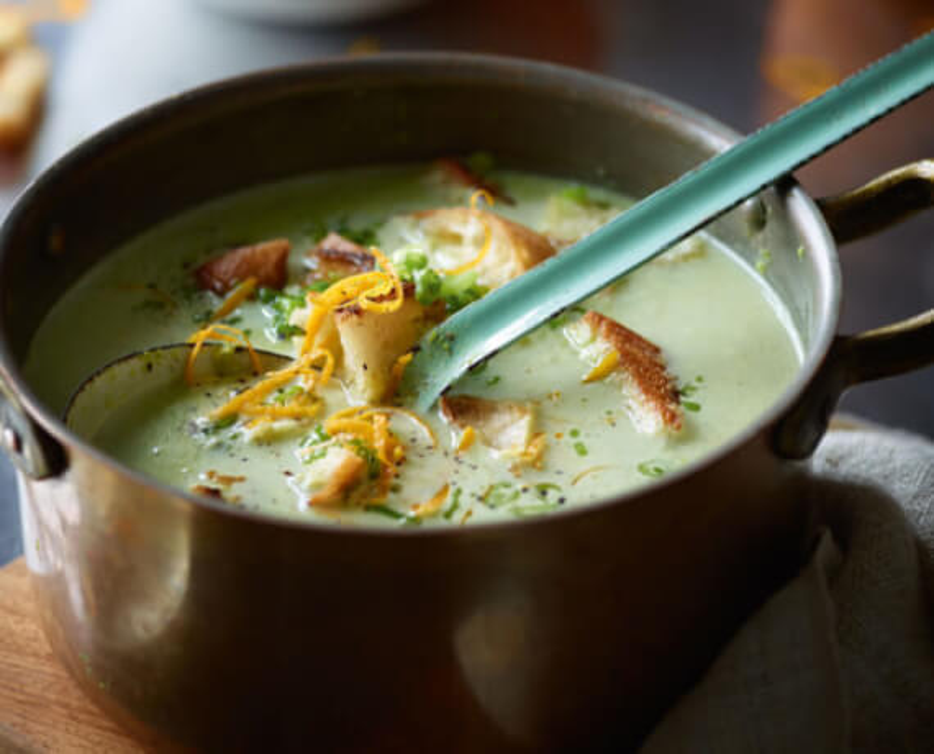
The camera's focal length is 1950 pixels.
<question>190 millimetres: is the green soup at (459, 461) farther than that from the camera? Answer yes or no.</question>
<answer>Yes.</answer>
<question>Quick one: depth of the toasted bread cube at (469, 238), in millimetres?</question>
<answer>Roughly 479 millimetres.</answer>
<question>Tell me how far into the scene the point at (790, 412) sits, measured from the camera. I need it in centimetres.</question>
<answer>Roughly 36.8 centimetres.</answer>
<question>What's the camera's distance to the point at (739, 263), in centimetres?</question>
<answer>Roughly 48.3 centimetres.</answer>
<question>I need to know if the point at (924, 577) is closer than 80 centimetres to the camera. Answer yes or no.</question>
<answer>Yes.</answer>
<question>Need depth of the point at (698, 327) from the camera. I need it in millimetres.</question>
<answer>Roughly 456 millimetres.</answer>
